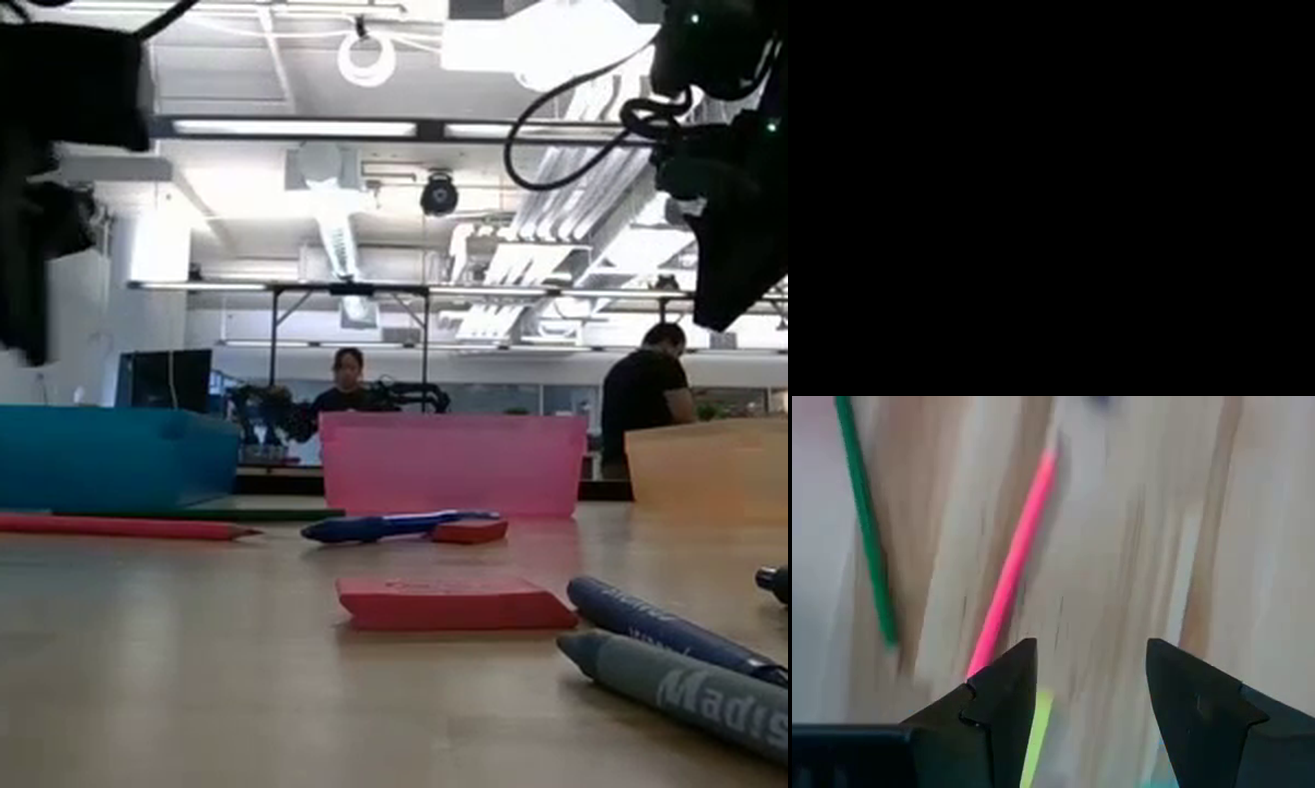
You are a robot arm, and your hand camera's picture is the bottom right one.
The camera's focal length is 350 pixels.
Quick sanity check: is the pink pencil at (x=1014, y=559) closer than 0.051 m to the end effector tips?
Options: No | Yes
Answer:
No
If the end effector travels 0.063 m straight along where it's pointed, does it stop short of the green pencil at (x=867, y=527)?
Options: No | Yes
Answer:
Yes
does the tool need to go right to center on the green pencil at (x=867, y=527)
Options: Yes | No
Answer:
No
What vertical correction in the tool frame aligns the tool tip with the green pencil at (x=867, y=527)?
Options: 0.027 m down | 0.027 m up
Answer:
0.027 m up
